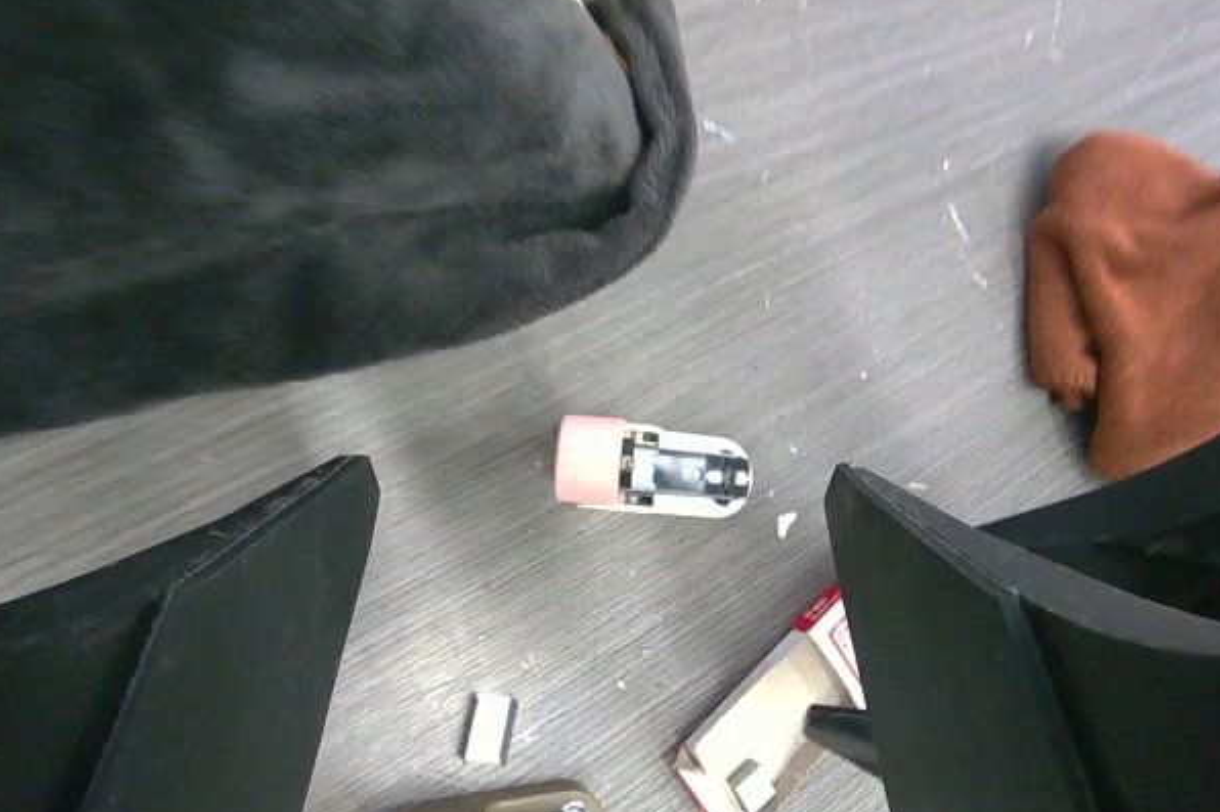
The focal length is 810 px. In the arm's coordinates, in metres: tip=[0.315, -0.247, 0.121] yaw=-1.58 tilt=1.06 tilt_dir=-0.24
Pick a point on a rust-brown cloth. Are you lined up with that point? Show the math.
Rust-brown cloth: at (1145, 240)
Going straight down, the gripper lands at: (463, 481)
Gap right in the picture ≈ 0.270 m
Gap up in the picture ≈ 0.102 m
Picture right, in the arm's axes = (cos(yaw), sin(yaw)) = (cos(-1.58), sin(-1.58)) = (-0.009, -1.000)
Picture up, in the arm's axes = (-sin(yaw), cos(yaw)) = (1.000, -0.009)
Move = gap right · picture right + gap up · picture up = 0.270 · (-0.009, -1.000) + 0.102 · (1.000, -0.009) = (0.100, -0.271) m
Goal = tip + move = (0.315, -0.247) + (0.100, -0.271) = (0.415, -0.518) m
Length of the move = √(0.100² + (-0.271)²) = 0.289 m
Lined up (within 0.02 m)? 0.289 ≥ 0.02, so no
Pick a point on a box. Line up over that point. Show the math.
Box: at (744, 761)
Going straight down, the gripper lands at: (463, 481)
Gap right in the picture ≈ 0.101 m
Gap up in the picture ≈ -0.096 m
Picture right, in the arm's axes = (cos(yaw), sin(yaw)) = (cos(-1.58), sin(-1.58)) = (-0.009, -1.000)
Picture up, in the arm's axes = (-sin(yaw), cos(yaw)) = (1.000, -0.009)
Move = gap right · picture right + gap up · picture up = 0.101 · (-0.009, -1.000) + (-0.096) · (1.000, -0.009) = (-0.097, -0.100) m
Goal = tip + move = (0.315, -0.247) + (-0.097, -0.100) = (0.218, -0.347) m
Length of the move = √((-0.097)² + (-0.100)²) = 0.139 m
Lined up already (within 0.02 m)? 0.139 ≥ 0.02, so no
